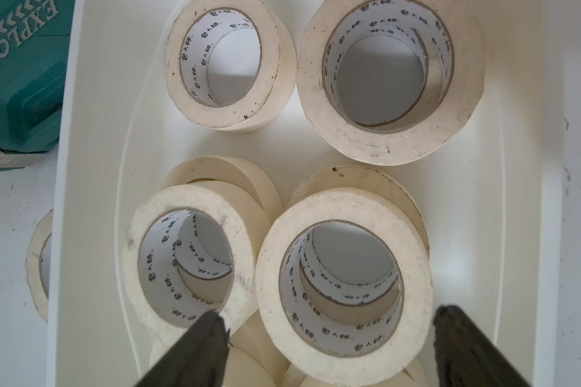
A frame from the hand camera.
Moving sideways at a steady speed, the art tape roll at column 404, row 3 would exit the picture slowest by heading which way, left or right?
left
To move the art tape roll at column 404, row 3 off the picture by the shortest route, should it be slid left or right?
right
